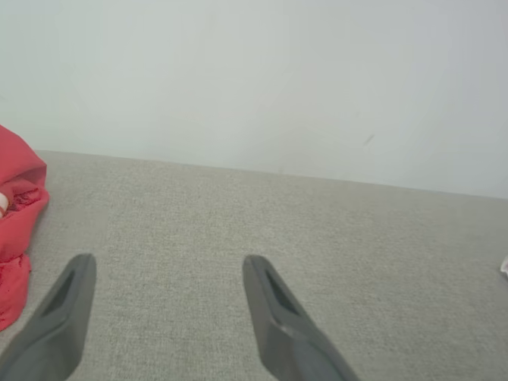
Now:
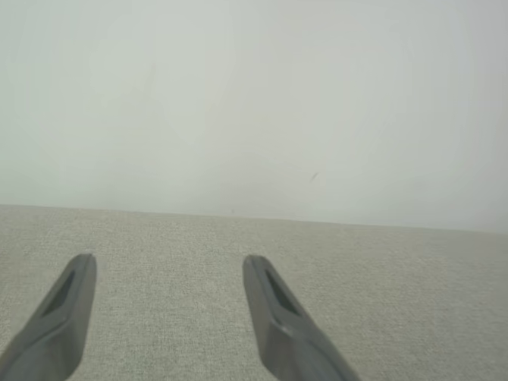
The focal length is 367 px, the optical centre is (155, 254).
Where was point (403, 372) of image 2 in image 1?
[461, 320]
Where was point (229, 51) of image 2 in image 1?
[293, 2]
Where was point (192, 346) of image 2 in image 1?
hidden
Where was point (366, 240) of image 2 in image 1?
[425, 201]
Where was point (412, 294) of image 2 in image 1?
[472, 252]
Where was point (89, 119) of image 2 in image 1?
[144, 71]
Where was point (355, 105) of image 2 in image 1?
[421, 64]
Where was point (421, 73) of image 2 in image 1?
[496, 32]
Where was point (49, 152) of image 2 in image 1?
[103, 105]
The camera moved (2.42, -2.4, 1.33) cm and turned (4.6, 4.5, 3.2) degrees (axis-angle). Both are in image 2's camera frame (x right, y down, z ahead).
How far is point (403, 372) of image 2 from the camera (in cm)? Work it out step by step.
Same point in image 1: (461, 320)
Lens distortion: too large to triangulate
Estimated depth ~ 22.6 cm
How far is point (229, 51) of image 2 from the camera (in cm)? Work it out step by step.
Same point in image 1: (293, 2)
Lens distortion: too large to triangulate
Estimated depth ~ 48.7 cm
